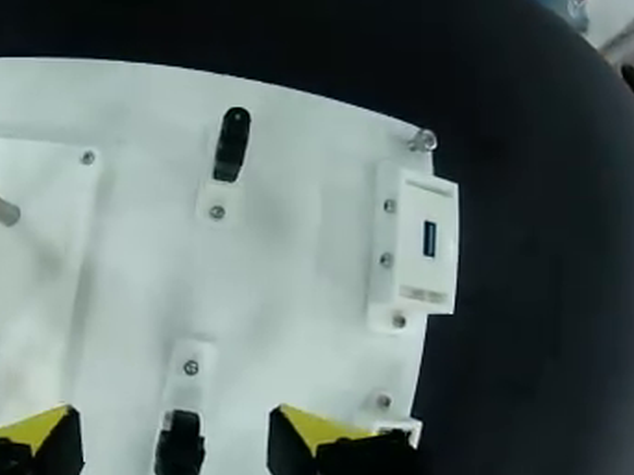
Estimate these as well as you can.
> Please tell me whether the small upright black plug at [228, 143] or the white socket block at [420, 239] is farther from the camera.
the white socket block
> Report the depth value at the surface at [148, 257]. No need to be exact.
13 centimetres
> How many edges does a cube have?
Twelve edges
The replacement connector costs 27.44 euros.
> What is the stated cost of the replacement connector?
27.44 euros
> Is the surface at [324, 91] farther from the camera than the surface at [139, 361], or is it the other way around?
the surface at [324, 91]
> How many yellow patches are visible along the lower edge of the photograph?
There are two yellow patches.
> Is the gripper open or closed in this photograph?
It is open.
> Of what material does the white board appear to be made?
The white board appears to be made of plastic.
